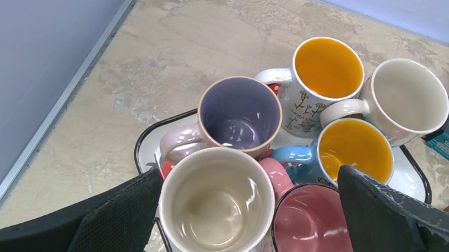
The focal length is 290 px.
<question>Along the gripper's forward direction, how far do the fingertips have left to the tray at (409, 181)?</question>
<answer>Approximately 13.7 centimeters.</answer>
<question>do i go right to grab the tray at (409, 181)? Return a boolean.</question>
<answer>True</answer>
